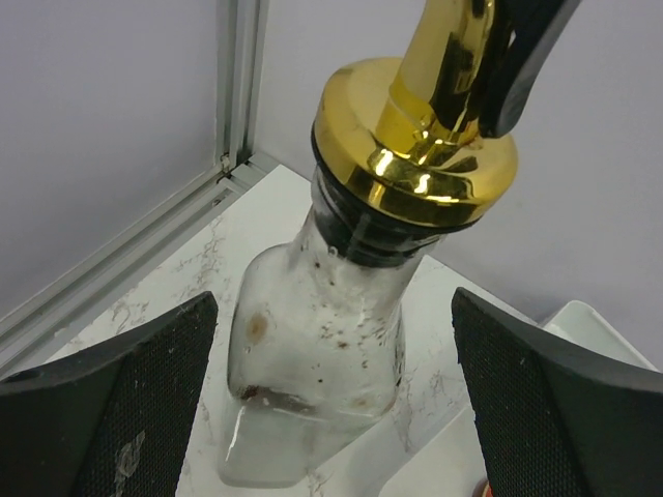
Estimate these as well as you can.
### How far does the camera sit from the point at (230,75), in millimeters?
Its depth is about 384 mm.

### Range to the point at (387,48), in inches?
Somewhere near 12.5 in.

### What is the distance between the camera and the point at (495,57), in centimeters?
It's about 5.2 cm away.

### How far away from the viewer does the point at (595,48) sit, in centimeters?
I'd say 25.3 cm.

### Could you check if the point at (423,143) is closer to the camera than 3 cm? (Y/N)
N

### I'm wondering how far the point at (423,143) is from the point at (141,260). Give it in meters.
I'd say 0.340 m.

